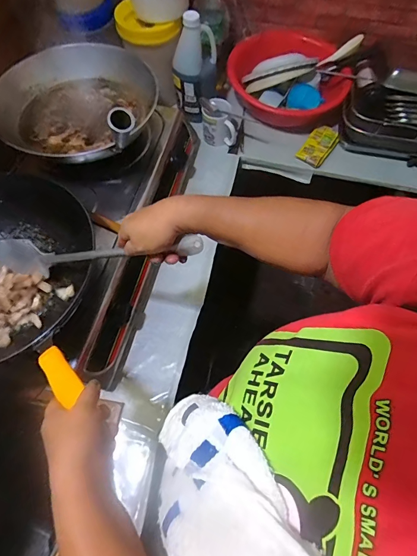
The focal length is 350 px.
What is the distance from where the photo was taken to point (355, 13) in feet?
3.297

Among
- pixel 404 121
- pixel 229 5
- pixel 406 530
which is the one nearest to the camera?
pixel 406 530

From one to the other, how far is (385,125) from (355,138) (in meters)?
0.089

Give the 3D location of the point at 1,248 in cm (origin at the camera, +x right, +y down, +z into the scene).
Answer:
(-36.4, -5.2, 63.2)

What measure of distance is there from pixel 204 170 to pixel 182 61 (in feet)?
0.905

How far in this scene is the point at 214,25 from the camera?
952 millimetres

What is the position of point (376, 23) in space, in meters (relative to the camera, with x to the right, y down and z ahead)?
(0.515, -0.781, 1.025)

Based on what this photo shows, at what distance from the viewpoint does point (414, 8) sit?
38.79 inches

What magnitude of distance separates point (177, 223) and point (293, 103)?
81.9 cm

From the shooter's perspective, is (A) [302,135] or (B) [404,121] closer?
(B) [404,121]

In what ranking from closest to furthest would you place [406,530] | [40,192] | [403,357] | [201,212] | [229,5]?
1. [406,530]
2. [403,357]
3. [201,212]
4. [40,192]
5. [229,5]

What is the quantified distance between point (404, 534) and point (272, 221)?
11.48 inches

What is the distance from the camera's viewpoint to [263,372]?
0.261m

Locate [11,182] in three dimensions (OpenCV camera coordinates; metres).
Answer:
(-0.381, -0.185, 0.694)

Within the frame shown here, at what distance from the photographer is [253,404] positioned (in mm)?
254

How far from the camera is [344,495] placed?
7.06 inches

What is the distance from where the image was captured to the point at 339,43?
45.41 inches

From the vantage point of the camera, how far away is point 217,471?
22.5 centimetres

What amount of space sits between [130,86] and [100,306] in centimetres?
56.9

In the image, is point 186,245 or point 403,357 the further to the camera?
point 186,245

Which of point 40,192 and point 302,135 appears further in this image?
point 302,135

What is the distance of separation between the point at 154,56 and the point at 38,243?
23.40 inches

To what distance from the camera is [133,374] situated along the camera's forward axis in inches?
28.16
